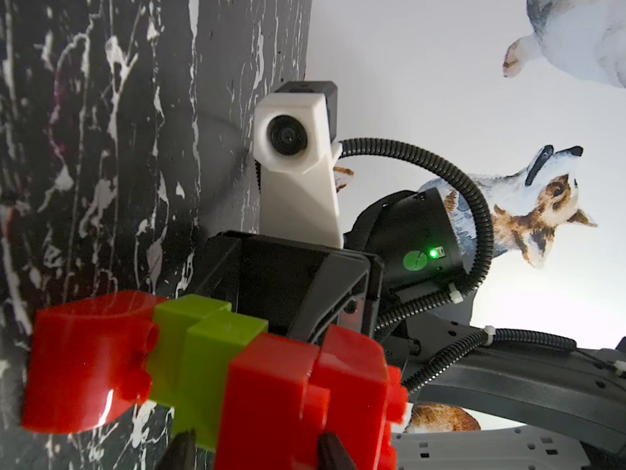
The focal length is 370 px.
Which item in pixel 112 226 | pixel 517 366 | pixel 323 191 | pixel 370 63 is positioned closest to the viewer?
pixel 112 226

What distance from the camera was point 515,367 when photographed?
290 millimetres

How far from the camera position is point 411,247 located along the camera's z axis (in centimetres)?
24.1

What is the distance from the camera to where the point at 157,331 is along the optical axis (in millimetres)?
108

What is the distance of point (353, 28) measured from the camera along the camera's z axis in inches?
22.03

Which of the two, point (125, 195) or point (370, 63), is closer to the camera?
point (125, 195)

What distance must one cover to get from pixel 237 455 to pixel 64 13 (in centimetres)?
11.1

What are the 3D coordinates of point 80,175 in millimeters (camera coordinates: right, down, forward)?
(-67, -16, 97)

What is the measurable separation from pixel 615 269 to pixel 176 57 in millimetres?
700

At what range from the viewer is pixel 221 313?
118mm

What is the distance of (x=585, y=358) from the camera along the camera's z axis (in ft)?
1.013

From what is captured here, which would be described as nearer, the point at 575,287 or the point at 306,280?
the point at 306,280

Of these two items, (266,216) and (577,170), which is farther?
(577,170)

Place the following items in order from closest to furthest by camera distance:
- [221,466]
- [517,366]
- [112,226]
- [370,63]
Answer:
[221,466] < [112,226] < [517,366] < [370,63]

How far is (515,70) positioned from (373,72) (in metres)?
0.188

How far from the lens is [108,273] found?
117mm

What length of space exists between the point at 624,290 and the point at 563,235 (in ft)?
0.391

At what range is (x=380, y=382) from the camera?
96 mm

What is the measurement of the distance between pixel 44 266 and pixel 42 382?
0.095 feet

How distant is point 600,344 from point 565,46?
42.6 cm

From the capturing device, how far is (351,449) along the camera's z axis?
0.306ft

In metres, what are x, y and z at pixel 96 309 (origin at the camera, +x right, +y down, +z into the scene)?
(-0.064, 0.021, 0.099)

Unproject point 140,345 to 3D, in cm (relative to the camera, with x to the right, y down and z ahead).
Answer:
(-5.3, 3.2, 10.5)
